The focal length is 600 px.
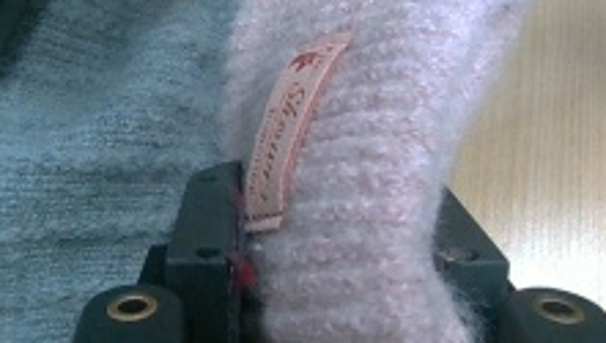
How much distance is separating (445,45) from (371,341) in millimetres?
47

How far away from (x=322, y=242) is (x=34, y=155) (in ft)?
0.343

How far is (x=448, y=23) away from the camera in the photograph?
98mm

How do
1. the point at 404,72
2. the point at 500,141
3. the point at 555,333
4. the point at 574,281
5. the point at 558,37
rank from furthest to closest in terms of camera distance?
the point at 558,37 → the point at 500,141 → the point at 574,281 → the point at 404,72 → the point at 555,333

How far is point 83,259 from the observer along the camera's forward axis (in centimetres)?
16.0

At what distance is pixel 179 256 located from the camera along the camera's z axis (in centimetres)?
7.9

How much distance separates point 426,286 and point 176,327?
33 mm

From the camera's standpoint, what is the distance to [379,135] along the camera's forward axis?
0.089 meters

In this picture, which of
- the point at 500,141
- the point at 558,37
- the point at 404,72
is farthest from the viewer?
the point at 558,37

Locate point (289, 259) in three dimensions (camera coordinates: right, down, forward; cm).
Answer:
(-0.2, 1.3, 9.0)

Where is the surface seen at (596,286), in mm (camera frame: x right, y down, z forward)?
(92, 36, 192)

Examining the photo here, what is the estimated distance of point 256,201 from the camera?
99 mm

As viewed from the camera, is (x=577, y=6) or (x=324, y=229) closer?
(x=324, y=229)

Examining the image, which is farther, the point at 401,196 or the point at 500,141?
the point at 500,141

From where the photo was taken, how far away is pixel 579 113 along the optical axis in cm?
22.7

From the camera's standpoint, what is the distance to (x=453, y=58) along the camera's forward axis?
94 millimetres

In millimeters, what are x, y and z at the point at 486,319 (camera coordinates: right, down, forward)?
(24, 20, 81)

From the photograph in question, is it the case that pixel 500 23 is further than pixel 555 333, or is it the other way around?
pixel 500 23

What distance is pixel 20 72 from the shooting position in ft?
0.571

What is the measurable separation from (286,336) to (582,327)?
0.038m

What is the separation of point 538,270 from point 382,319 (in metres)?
0.136

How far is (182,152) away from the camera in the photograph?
0.160 metres
